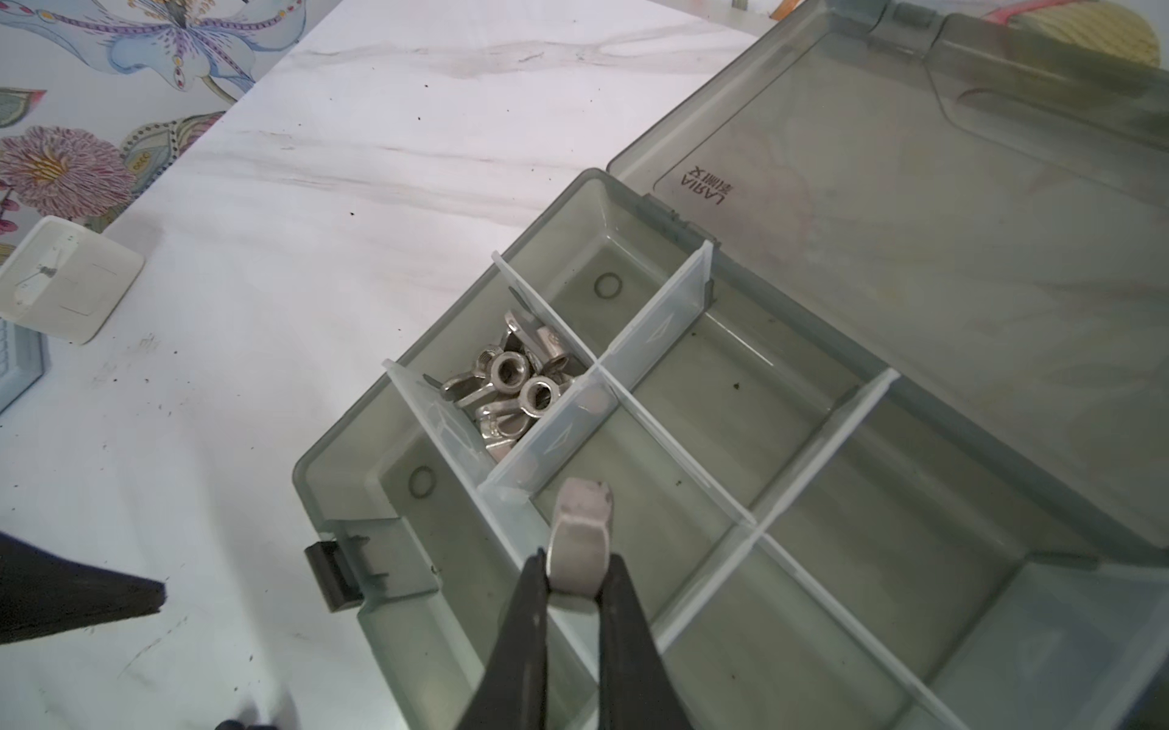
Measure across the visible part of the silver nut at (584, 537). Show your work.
Actual span ≈ 1.2 cm
Edges: (550, 532), (611, 542)
Span in pixels = √((611 − 550)² + (542 − 532)²) = 62 px
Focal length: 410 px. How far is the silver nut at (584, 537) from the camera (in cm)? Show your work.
Depth = focal length × actual span ÷ span in pixels = 410 × 1.2 ÷ 62 = 7.9 cm
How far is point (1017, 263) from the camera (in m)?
0.18
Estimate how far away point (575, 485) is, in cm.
9.1
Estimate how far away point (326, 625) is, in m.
0.21
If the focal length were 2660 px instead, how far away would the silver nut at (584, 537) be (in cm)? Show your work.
Depth = focal length × actual span ÷ span in pixels = 2660 × 1.2 ÷ 62 = 51.5 cm
